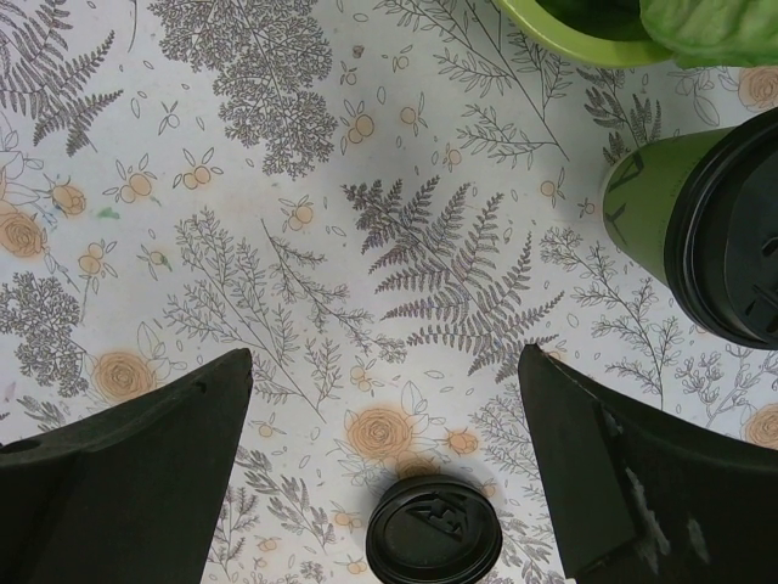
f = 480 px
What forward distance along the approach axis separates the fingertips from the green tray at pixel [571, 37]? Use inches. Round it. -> 4
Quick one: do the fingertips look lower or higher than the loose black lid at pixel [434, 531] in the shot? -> higher
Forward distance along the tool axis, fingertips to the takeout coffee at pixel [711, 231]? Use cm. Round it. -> 4
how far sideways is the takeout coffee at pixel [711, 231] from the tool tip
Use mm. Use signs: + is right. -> 110
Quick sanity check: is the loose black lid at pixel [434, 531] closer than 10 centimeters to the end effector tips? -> no
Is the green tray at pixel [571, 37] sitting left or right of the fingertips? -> right
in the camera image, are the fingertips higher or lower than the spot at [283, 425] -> higher
